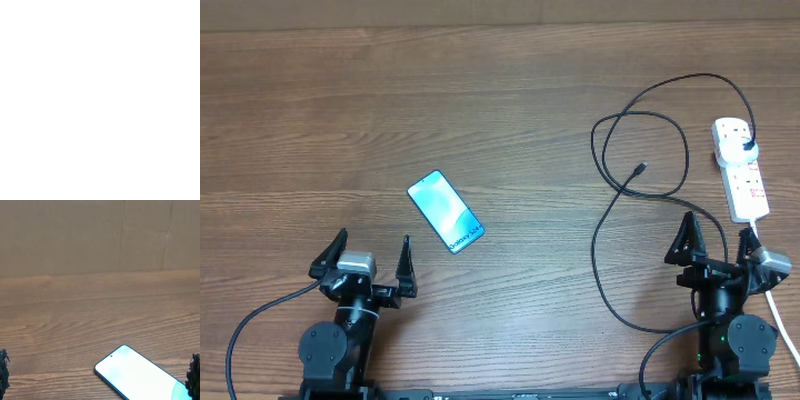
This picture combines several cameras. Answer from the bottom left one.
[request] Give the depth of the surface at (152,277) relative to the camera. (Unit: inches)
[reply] 23
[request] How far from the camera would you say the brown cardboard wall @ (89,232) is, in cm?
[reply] 57
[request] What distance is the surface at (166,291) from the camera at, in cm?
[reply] 52
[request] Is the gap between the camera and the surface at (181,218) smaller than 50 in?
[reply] yes
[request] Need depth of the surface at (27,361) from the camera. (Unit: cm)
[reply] 31
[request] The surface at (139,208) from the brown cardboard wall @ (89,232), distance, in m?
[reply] 0.16
